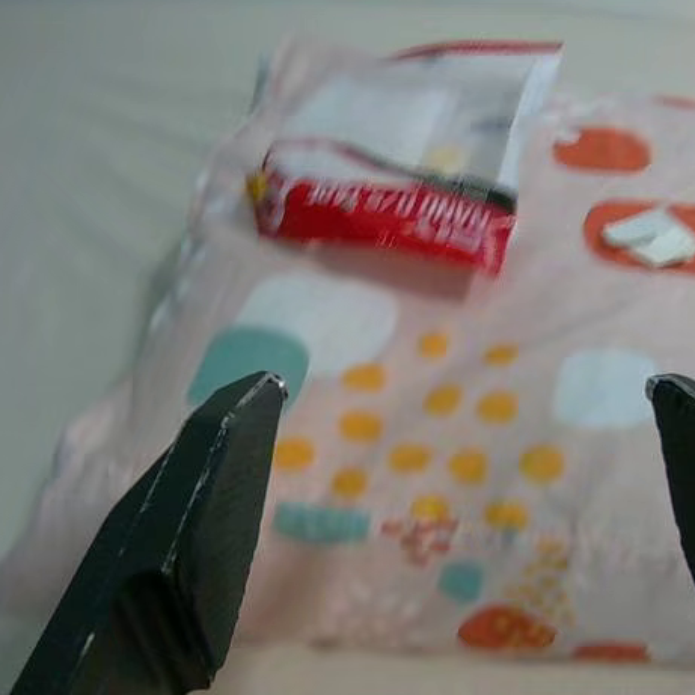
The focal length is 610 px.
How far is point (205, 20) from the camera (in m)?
0.767
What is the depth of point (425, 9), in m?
0.815
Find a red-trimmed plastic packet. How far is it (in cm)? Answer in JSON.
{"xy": [397, 156], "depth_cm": 29.1}
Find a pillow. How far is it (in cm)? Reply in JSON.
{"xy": [471, 502], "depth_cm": 23.7}
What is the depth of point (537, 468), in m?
0.238
